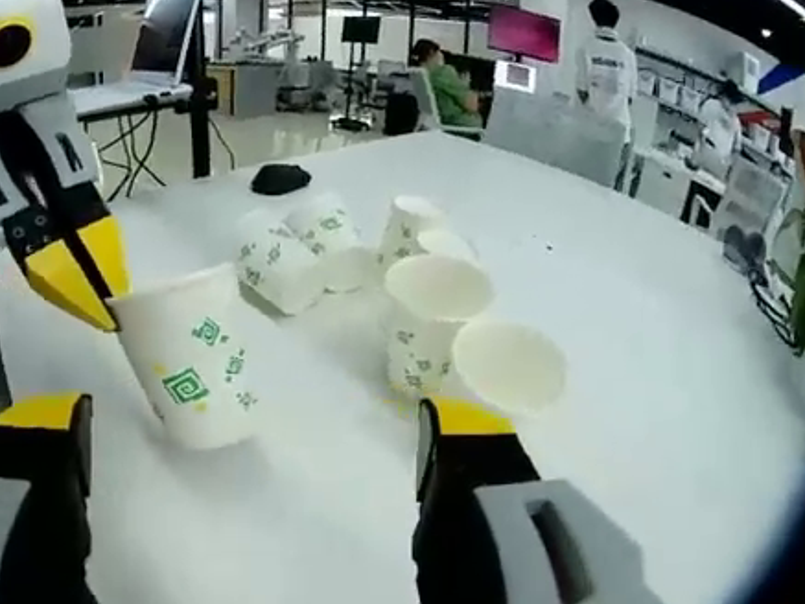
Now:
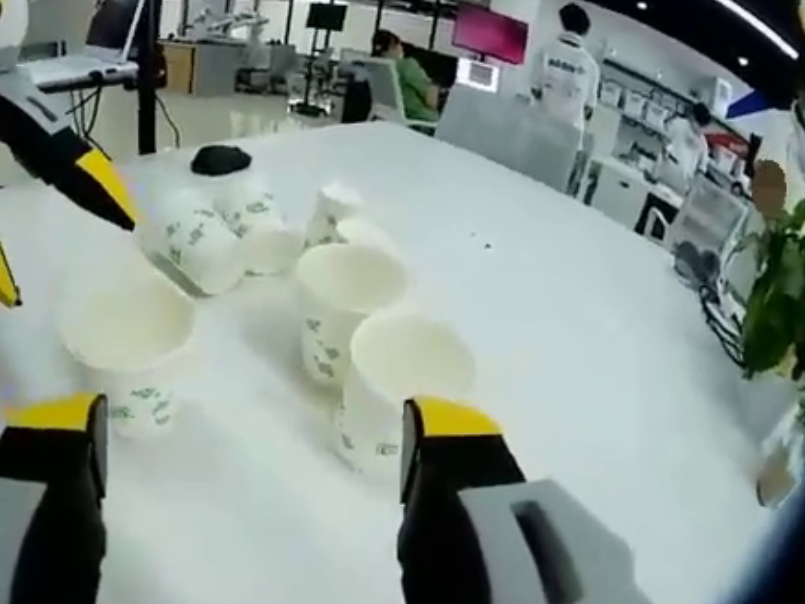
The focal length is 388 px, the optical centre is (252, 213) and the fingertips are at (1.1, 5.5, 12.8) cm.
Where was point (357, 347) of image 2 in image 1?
[458, 356]
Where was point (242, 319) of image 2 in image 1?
[322, 337]
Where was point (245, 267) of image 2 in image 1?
[323, 285]
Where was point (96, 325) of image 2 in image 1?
[176, 351]
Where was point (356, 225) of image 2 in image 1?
[436, 236]
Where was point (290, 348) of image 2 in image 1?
[373, 363]
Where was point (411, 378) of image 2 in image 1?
[506, 384]
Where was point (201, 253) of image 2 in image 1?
[280, 272]
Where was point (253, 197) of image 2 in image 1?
[325, 214]
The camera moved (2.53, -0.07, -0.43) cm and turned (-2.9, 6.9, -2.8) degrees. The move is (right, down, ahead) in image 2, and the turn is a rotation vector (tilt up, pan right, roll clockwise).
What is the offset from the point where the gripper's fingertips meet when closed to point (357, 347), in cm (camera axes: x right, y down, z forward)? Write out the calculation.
Match in image 1: (458, 356)
Lens distortion: too large to triangulate
Estimated depth ≈ 18.6 cm
Right of the camera ≈ 5.4 cm
Down from the camera ≈ 6.9 cm
Offset = (right, down, depth) - fingertips = (5.4, 6.9, 18.6) - (1.1, 5.5, 12.8) = (4.3, 1.4, 5.8) cm
Would closing now pinch that exact spot? no
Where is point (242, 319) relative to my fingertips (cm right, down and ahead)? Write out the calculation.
Match in image 1: (322, 337)
Lens distortion: too large to triangulate
Estimated depth ≈ 31.5 cm
Right of the camera ≈ -0.9 cm
Down from the camera ≈ 8.9 cm
Offset = (right, down, depth) - fingertips = (-0.9, 8.9, 31.5) - (1.1, 5.5, 12.8) = (-2.0, 3.4, 18.7) cm
Would closing now pinch that exact spot? no
